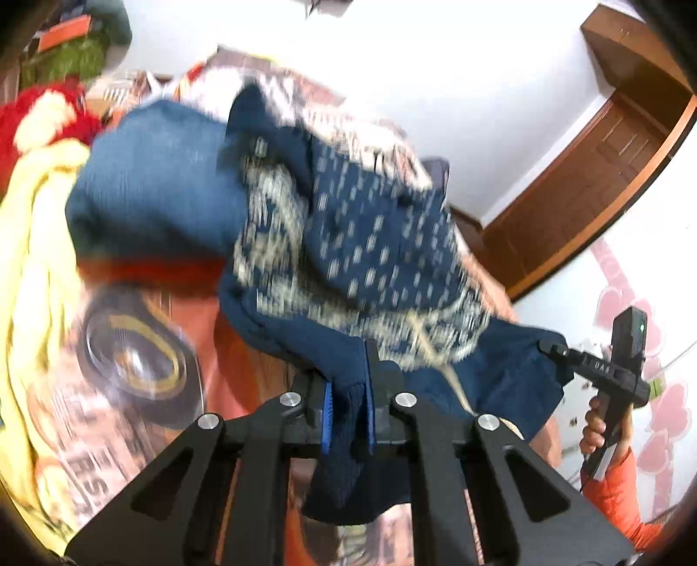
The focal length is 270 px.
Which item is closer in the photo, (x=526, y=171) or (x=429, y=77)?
(x=429, y=77)

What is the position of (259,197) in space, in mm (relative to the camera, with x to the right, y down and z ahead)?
(-82, -77, 228)

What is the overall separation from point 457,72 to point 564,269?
124.6cm

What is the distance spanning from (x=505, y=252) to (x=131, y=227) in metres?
2.339

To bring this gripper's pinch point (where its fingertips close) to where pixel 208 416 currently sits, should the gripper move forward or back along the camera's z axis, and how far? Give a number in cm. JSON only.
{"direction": "back", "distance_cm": 6.4}

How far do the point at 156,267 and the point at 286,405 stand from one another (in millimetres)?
250

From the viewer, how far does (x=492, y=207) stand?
6.837 ft

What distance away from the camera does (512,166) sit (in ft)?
5.572

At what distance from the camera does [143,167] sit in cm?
16.5

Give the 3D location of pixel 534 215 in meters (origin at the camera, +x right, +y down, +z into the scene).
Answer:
(1.487, -0.526, 1.719)

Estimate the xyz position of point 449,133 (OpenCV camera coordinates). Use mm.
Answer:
(665, -976, 1480)

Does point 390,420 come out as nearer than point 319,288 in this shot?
Yes

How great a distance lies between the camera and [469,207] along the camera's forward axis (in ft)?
6.777

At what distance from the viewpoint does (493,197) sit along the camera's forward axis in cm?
198.3

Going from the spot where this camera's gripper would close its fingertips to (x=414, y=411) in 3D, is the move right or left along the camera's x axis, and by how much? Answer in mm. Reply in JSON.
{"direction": "right", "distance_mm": 20}

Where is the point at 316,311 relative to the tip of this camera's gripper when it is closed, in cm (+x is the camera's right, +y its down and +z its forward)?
(-3.1, -0.5, 12.8)

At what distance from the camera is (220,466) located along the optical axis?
0.054 m

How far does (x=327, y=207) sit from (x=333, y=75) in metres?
1.351

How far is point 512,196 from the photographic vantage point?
6.293 feet

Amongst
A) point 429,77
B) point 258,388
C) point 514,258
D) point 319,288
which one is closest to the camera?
point 258,388

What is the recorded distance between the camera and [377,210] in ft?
0.994

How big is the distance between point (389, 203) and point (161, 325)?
0.288 meters

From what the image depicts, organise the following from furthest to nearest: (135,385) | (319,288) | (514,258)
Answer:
(514,258), (319,288), (135,385)

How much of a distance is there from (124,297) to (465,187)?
2169mm

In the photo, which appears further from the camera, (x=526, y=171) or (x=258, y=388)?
(x=526, y=171)

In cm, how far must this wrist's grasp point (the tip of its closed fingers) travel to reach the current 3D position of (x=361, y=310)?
14.9

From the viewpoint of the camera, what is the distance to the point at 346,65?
108.3cm
